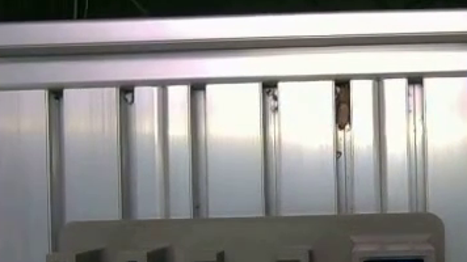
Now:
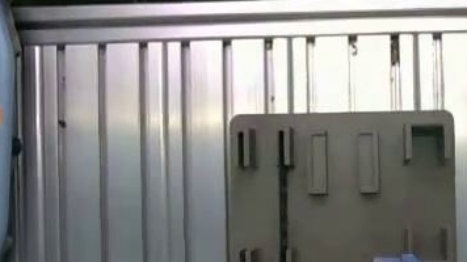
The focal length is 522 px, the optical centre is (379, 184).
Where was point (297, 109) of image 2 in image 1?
[174, 207]
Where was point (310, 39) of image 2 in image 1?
[197, 88]
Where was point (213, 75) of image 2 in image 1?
[33, 149]
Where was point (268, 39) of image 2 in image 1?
[128, 87]
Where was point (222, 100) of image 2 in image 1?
[48, 192]
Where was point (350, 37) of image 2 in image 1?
[266, 84]
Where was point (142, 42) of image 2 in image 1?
out of view
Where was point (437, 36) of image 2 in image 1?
[415, 80]
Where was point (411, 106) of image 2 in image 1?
[370, 203]
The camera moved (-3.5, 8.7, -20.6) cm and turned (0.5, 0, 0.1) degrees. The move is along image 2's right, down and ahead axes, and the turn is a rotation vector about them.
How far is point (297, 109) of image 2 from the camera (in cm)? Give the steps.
Match in image 1: (174, 207)
Lens distortion: small
With the camera's turn undone = (174, 207) rotated by (-0.5, 0, -0.1) degrees = (174, 212)
Disparity in x = 174 - 297 = -123 px
Pixels from centre = 174 - 379 = -205 px
Depth = (focal length * move right - pixels from centre * move ahead) / disparity = (522 * (-3.5) - (-205) * (-20.6)) / (-123) = (-1827 - 4223) / (-123) = -6050 / (-123) = 49.2 cm
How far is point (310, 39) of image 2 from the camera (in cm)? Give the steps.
Match in image 1: (197, 88)
Lens distortion: small
With the camera's turn undone = (197, 88) rotated by (-0.5, 0, -0.1) degrees = (197, 93)
Disparity in x = 197 - 310 = -113 px
Pixels from centre = 197 - 379 = -182 px
Depth = (focal length * move right - pixels from centre * move ahead) / disparity = (522 * (-3.5) - (-182) * (-20.6)) / (-113) = (-1827 - 3749.2) / (-113) = -5576.2 / (-113) = 49.3 cm
